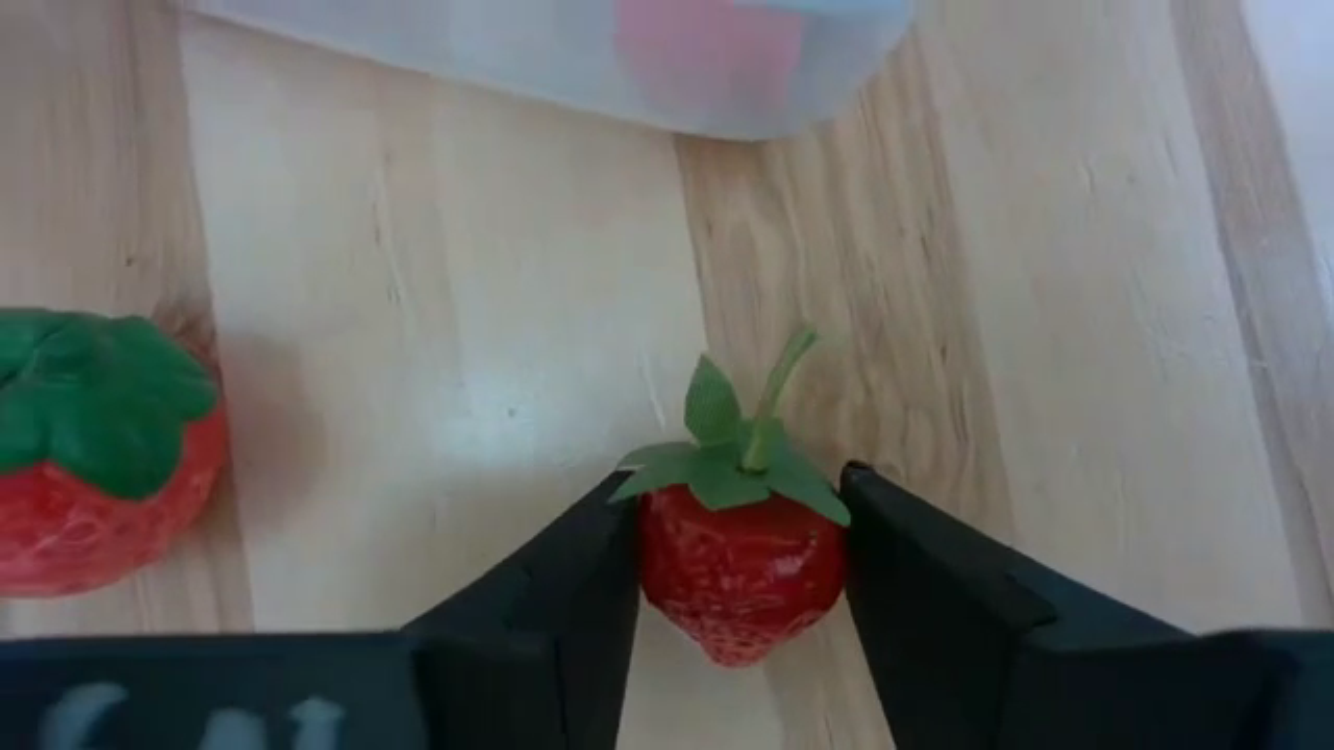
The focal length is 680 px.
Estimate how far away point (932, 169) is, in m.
0.12
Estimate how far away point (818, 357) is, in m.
0.12
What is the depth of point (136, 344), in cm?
9.8
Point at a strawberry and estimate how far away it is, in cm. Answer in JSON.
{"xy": [743, 511], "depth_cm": 9.5}
